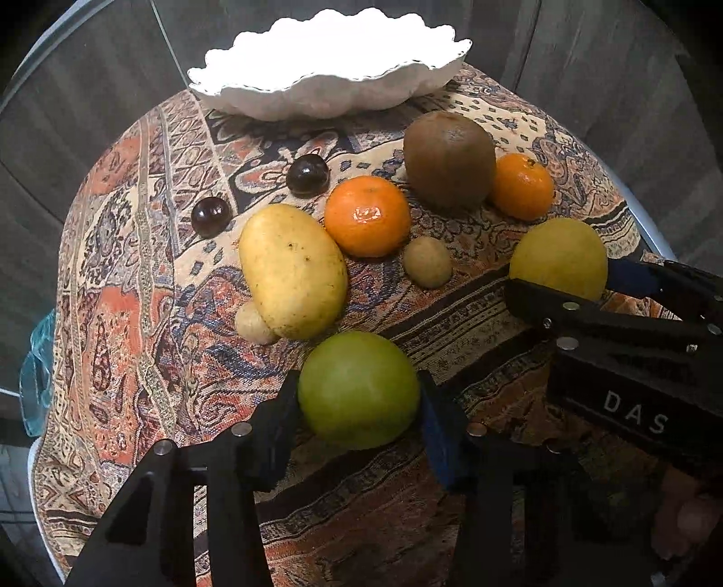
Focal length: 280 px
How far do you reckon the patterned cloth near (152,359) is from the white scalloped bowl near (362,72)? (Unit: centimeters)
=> The vector from the patterned cloth near (152,359) to the white scalloped bowl near (362,72) has a length of 23.1 cm.
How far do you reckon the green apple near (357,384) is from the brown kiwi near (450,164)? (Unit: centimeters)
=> The vector from the green apple near (357,384) to the brown kiwi near (450,164) has a length of 11.4 cm.
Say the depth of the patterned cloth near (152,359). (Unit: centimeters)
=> The patterned cloth near (152,359) appears at a camera distance of 13.5 cm.
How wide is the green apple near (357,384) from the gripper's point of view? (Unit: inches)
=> From the image, the width of the green apple near (357,384) is estimated at 1.8 in.
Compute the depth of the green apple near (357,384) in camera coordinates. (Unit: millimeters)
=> The green apple near (357,384) lies at roughly 91 mm from the camera.
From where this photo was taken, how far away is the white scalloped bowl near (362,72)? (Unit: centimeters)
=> From the viewpoint of this photo, the white scalloped bowl near (362,72) is 13.8 cm away.
